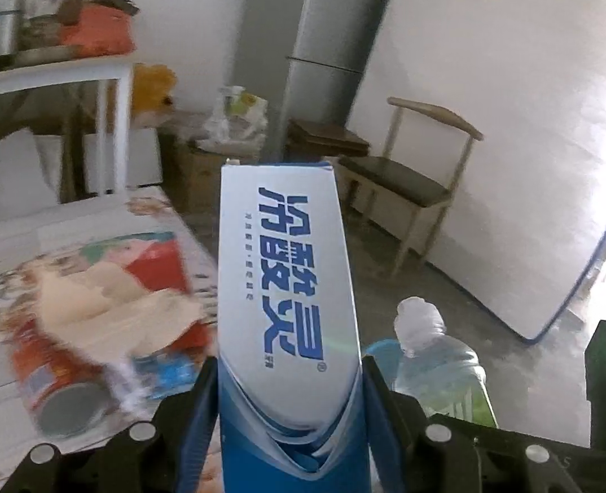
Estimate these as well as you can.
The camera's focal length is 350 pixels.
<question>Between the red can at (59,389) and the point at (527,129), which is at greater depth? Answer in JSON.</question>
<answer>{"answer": "point at (527,129)"}</answer>
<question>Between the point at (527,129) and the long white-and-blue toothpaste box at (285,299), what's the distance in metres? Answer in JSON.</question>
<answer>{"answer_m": 1.552}</answer>
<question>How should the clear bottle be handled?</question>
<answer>Grip it gently around its body and keep it upright so it doesn't spill or get crushed.</answer>
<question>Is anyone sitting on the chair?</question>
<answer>No, it's empty</answer>
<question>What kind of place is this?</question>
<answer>A room in a home</answer>
